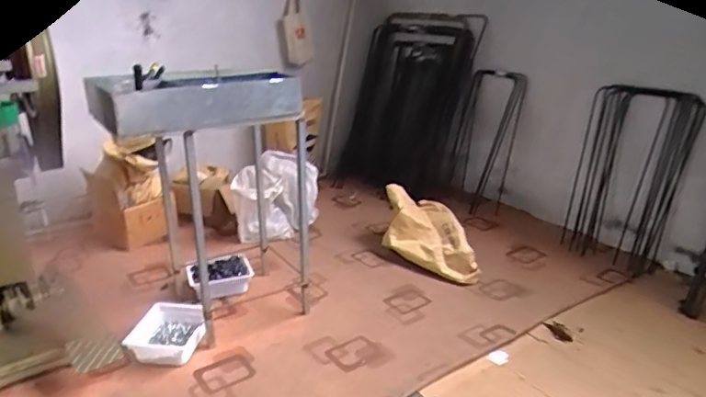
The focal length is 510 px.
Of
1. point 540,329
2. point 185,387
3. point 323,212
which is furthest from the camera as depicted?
point 323,212

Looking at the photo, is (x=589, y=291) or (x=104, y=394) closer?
(x=104, y=394)

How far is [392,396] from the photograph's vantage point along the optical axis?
1.52 metres

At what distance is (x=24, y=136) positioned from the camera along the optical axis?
1.83 m

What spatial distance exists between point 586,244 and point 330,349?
1281 millimetres

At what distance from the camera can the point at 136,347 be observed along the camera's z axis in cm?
169.9

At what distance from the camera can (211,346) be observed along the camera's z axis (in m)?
1.80

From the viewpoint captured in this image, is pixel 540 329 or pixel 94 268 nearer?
pixel 540 329

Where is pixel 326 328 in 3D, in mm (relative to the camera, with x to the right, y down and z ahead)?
(-99, 492, 1936)

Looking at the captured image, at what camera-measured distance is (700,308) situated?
74.40 inches

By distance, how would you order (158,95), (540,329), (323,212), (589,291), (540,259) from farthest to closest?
(323,212) → (540,259) → (589,291) → (540,329) → (158,95)

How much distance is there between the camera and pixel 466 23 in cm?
269.5

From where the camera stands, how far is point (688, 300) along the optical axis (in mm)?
1929

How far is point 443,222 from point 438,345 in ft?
2.38

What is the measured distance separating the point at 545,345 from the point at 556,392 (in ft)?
0.75

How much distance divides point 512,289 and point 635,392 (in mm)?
617

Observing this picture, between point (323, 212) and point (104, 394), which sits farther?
point (323, 212)

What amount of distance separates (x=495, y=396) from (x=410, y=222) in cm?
96.1

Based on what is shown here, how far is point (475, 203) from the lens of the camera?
109.04 inches

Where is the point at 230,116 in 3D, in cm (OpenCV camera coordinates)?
(-38.0, -25.4, 158.5)

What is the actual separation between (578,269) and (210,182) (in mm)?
1929

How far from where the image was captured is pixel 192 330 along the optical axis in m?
1.83

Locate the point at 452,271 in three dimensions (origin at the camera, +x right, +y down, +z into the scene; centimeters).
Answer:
(42.9, 31.4, 220.5)
